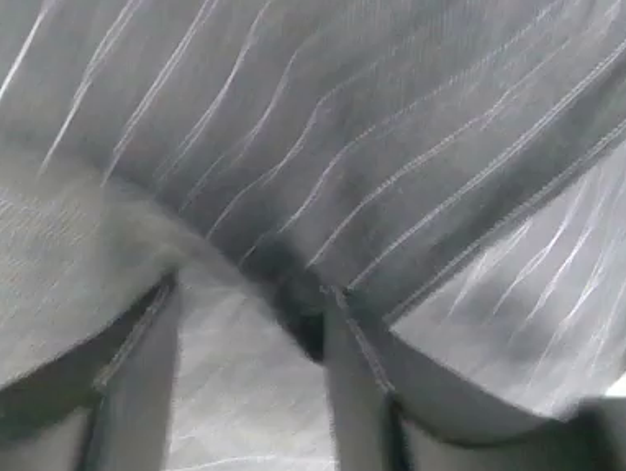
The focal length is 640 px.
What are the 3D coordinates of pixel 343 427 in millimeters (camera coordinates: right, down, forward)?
(5, 32, 110)

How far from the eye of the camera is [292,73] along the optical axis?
0.142m

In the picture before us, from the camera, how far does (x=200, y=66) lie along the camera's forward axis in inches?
5.25

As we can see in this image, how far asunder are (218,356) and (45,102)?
8.3 centimetres

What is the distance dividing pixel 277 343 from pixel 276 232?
0.035 meters

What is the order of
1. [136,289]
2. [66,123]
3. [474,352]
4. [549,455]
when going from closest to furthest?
[549,455], [66,123], [136,289], [474,352]

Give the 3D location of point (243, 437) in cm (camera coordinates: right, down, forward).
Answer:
(-2.1, 5.9, 18.7)

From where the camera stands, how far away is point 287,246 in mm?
162

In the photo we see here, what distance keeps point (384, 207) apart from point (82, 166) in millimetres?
74

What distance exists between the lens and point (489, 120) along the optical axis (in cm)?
16.3

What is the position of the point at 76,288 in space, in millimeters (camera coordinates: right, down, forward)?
(-58, 13, 152)

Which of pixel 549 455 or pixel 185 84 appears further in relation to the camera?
pixel 185 84

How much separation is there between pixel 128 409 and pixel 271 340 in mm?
89

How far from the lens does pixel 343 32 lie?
0.465 feet

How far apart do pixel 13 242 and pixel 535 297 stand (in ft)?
0.487

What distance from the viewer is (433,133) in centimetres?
16.1

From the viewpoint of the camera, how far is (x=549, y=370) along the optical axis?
8.57 inches

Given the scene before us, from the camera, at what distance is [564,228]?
0.190m

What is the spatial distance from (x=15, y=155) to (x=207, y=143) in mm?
41

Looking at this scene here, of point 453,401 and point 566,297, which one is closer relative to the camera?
point 453,401

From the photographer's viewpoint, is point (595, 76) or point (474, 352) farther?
point (474, 352)

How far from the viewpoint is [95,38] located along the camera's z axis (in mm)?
124

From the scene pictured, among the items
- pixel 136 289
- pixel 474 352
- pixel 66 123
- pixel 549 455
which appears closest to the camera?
pixel 549 455
